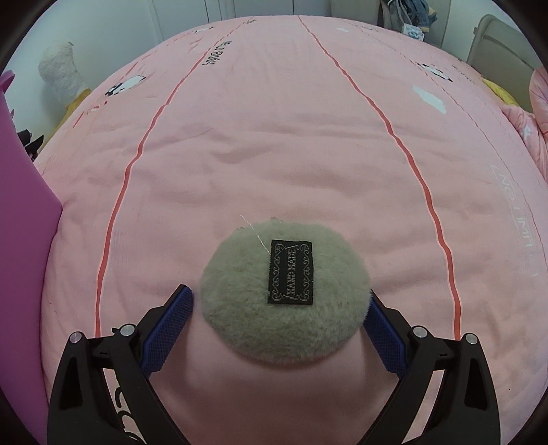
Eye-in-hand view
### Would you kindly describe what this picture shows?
A round, fuzzy item with a dark label reading "HAND MADE" lies on a cloth with red lines, between two dark gripper fingers.

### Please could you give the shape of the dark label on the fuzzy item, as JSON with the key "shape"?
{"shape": "rectangular"}

### For the log: distance between the pink bedspread at (274, 137) and the round fuzzy grey-green pouch at (274, 295) (millimeters)?
133 millimeters

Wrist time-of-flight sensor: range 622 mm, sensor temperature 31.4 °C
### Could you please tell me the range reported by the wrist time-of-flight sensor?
The wrist time-of-flight sensor reports a range of 622 mm.

### So how far away from us is the round fuzzy grey-green pouch at (274, 295) in this picture (millimeters)?
70 millimeters

### I'm checking: the pink bedspread at (274, 137) further than 100 millimeters from the camera?
yep

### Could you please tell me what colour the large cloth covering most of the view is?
The large cloth is pale pink.

